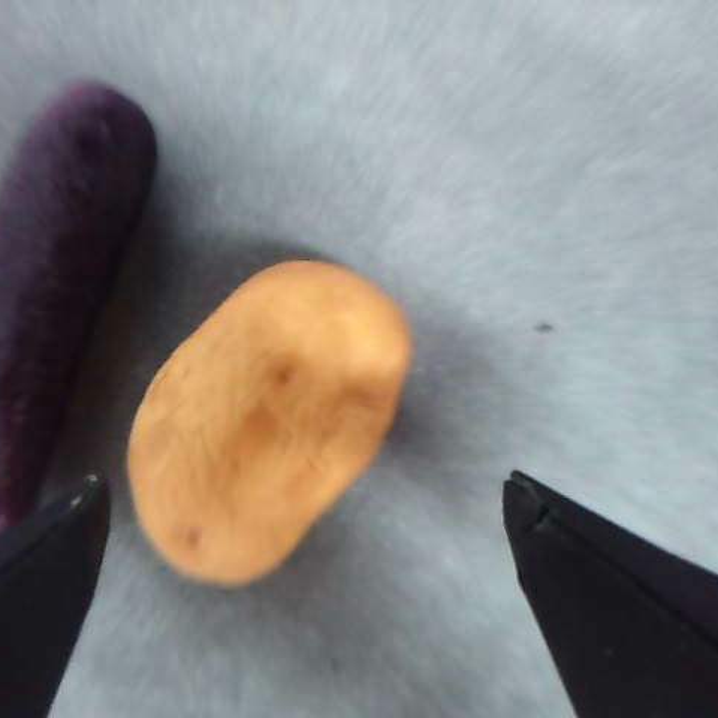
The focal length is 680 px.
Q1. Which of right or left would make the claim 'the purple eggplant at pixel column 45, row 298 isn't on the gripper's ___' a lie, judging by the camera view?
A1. Left.

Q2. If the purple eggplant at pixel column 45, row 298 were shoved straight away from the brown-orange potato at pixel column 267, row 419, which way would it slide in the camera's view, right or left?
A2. Left.

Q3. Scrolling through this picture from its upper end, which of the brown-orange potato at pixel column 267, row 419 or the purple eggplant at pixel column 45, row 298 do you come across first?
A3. The purple eggplant.

